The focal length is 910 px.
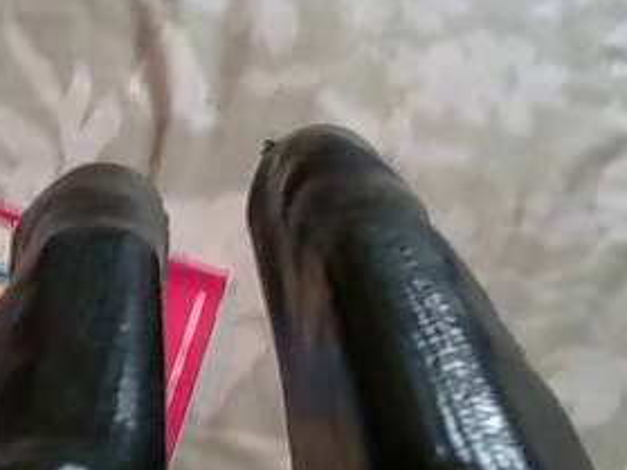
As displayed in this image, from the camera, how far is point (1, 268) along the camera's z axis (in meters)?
0.327

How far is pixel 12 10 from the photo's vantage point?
41.8 centimetres

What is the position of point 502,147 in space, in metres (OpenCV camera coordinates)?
(0.085, -0.040, 0.431)

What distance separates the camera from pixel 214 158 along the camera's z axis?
1.285 feet

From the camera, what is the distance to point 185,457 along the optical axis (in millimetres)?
310

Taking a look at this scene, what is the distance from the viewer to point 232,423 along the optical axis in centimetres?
32.1

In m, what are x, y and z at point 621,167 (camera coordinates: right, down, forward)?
(0.141, -0.030, 0.439)

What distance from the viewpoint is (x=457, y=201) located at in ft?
1.333

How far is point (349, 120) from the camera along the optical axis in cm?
42.1

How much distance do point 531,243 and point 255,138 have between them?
5.09 inches

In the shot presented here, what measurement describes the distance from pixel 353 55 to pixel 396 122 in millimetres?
44

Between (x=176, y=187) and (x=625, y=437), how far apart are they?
20.6 cm

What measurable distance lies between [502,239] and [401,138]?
6.6cm

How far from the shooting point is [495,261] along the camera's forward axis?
39.2cm

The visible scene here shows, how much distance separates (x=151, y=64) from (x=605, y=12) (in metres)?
0.247

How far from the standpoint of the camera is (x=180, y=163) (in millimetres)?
386

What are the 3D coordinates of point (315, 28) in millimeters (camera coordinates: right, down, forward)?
(-1, -101, 451)

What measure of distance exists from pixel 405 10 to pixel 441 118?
0.071 metres
